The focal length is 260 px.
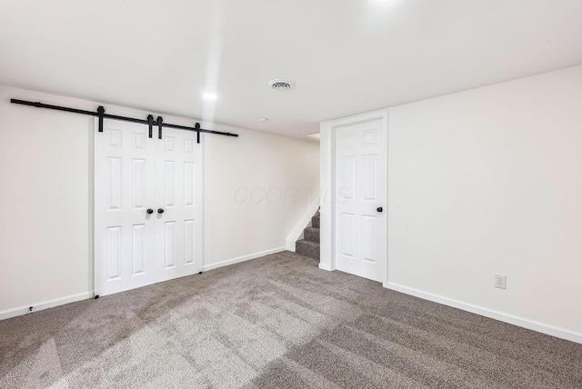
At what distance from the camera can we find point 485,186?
249 centimetres

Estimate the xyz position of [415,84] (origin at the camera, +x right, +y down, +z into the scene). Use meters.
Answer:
(1.14, -1.01, 2.41)

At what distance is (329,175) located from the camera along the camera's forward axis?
3.87m

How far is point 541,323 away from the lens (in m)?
2.22

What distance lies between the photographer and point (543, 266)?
87.0 inches

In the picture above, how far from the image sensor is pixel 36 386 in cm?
163

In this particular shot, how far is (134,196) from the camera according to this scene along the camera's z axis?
3.20m

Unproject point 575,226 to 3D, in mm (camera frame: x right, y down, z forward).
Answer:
(2241, 255, 2080)

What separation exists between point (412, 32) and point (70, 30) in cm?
207

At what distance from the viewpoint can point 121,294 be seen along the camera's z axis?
3.03 meters

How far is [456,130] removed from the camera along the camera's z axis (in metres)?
2.65

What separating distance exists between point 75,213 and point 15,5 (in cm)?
206

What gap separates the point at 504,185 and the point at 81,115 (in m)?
4.28

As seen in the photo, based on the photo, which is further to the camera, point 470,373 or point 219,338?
point 219,338

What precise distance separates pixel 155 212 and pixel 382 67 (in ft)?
9.95

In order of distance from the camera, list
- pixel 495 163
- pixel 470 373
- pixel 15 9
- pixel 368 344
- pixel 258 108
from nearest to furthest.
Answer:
pixel 15 9 → pixel 470 373 → pixel 368 344 → pixel 495 163 → pixel 258 108

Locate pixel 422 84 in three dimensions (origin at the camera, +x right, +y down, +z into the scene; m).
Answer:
(1.20, -1.01, 2.41)

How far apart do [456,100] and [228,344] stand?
3065mm

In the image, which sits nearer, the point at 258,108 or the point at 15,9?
the point at 15,9

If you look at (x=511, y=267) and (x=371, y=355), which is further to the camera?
(x=511, y=267)

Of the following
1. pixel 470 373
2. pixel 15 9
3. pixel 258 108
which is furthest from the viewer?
pixel 258 108

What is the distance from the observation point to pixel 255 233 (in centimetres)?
451

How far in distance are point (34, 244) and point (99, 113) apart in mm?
1484
